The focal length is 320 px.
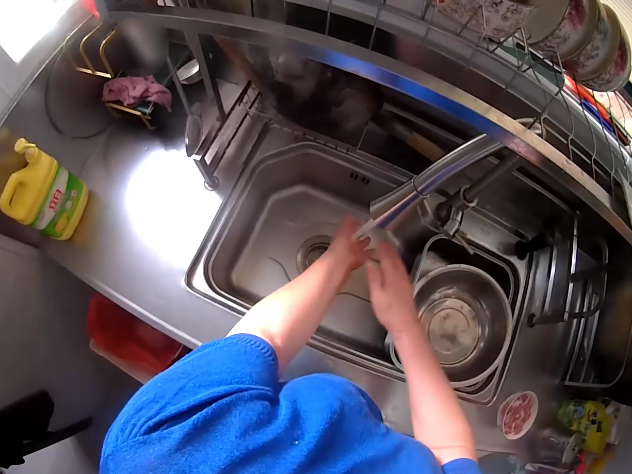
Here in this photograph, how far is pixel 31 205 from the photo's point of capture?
0.40 m

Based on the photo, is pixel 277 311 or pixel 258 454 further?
pixel 277 311

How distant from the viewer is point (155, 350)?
726mm

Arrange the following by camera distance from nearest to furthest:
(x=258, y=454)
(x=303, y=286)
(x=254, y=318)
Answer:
(x=258, y=454)
(x=254, y=318)
(x=303, y=286)

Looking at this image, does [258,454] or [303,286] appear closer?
[258,454]

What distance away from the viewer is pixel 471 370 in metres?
0.62

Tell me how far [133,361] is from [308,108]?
2.612 ft

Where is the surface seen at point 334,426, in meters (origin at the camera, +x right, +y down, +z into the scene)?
(0.024, 0.166, 0.244)

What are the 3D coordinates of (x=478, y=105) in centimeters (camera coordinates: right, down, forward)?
(11.7, -8.7, 18.6)

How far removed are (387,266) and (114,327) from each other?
714 millimetres

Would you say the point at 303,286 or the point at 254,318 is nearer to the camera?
the point at 254,318

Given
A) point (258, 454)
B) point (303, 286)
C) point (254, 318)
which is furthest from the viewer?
point (303, 286)

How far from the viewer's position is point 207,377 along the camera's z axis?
236mm

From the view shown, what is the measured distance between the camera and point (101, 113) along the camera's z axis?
0.56 meters

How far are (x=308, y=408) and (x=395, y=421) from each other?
1.788 feet

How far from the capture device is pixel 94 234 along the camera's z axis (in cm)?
58.8

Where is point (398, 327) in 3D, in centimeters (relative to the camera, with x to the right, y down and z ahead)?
(12.4, 13.2, 44.2)

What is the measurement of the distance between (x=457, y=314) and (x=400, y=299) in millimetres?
363

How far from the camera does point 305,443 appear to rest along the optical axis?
8.22 inches

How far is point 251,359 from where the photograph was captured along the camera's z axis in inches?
11.61

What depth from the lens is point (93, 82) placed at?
1.611 ft

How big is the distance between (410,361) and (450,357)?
0.36 meters

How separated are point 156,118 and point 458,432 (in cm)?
85.1
